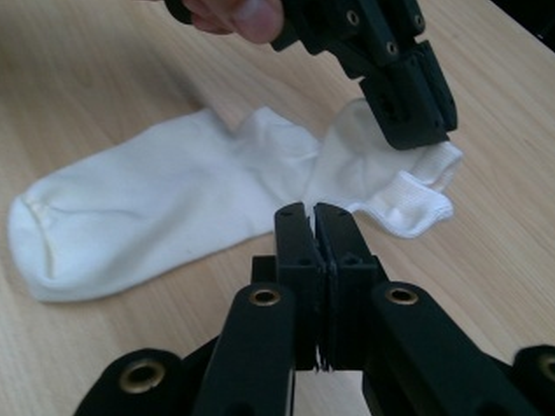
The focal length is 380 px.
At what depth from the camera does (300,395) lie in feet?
0.525

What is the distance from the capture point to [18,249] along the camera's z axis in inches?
6.30

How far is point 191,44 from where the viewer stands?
0.851 ft

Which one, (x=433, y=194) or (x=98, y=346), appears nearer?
(x=98, y=346)

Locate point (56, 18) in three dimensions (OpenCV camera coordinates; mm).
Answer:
(-138, -119, 237)

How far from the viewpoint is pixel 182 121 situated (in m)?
0.221

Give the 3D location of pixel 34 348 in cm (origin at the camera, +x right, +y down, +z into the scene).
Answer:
(-9.2, 5.3, 14.3)

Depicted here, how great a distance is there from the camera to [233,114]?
0.236 metres

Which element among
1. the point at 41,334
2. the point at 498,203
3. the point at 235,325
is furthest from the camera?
the point at 498,203

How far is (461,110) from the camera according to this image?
0.308m

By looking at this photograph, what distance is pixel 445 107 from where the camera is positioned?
0.513ft

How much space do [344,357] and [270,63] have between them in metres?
0.237

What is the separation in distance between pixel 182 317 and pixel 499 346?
0.542 feet

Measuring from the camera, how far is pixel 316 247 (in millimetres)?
84

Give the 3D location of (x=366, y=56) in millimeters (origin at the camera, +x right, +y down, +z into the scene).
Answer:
(33, -57, 142)

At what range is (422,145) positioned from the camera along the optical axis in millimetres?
163

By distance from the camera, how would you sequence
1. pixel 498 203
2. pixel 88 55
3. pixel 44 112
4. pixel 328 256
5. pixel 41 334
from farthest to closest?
pixel 498 203 > pixel 88 55 > pixel 44 112 > pixel 41 334 > pixel 328 256

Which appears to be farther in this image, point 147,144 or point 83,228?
point 147,144

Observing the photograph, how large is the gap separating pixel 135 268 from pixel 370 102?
0.125 meters

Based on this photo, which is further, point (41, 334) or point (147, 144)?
point (147, 144)

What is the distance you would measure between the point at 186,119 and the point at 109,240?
87 mm

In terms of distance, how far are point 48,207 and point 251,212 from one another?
95 millimetres

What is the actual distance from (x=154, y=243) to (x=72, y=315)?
4.4 centimetres
